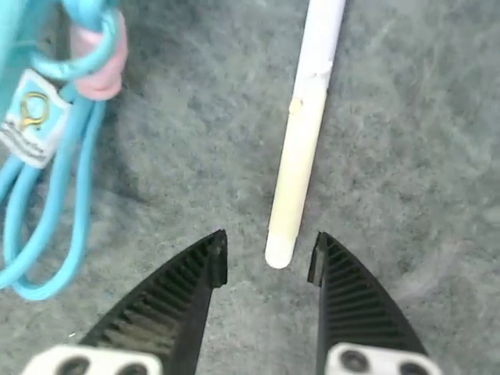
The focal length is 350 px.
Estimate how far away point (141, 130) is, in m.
0.14
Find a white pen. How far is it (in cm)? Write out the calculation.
Location: (305, 133)
Opposite edges: (286, 129), (318, 135)
Span in the image = √((318 - 286)² + (135 - 129)²) = 33 px
Actual span ≈ 1.2 cm
Depth = focal length × actual span / span in the image = 350 × 1.2 / 33 = 12.7 cm
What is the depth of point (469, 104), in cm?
13.8
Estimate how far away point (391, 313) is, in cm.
9.1
